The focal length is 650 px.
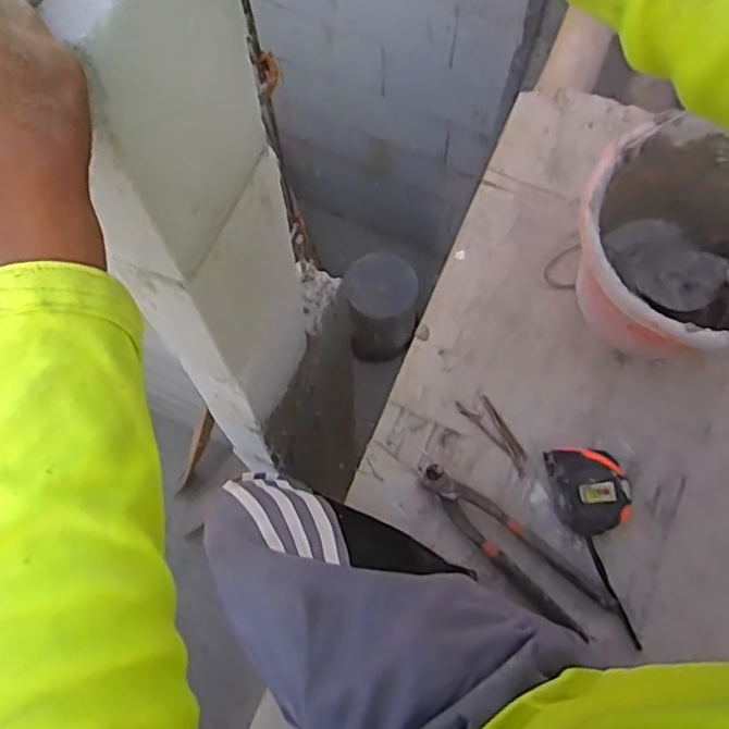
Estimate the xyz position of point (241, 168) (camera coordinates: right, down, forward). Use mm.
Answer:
(-89, -142, 471)

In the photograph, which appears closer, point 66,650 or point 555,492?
point 66,650

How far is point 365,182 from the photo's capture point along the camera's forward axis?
2.613m

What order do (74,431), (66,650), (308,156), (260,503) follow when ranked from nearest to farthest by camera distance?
(66,650), (74,431), (260,503), (308,156)

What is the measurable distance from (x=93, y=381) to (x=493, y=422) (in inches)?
20.39

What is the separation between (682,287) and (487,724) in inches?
18.26

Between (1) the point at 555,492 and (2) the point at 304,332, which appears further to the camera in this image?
(2) the point at 304,332

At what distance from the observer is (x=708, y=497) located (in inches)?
26.65

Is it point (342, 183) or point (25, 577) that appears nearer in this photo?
point (25, 577)

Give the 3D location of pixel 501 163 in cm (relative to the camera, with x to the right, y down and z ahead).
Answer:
(16.7, -24.5, 79.8)

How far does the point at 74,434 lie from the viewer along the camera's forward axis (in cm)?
22.5

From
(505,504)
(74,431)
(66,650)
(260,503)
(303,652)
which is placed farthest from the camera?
(505,504)

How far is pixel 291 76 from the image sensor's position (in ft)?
7.436

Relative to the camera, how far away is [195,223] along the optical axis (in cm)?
42.9

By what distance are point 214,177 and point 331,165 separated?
231.3cm

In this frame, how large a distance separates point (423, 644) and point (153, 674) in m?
0.329

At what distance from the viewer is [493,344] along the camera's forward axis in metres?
0.723

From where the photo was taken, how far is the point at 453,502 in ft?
2.170

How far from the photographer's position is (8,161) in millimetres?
223

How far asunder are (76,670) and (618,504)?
554 mm

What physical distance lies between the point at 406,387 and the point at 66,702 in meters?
0.534

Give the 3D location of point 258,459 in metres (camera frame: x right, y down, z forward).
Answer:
(-0.169, 0.151, 1.038)

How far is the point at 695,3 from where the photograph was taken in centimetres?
21.6
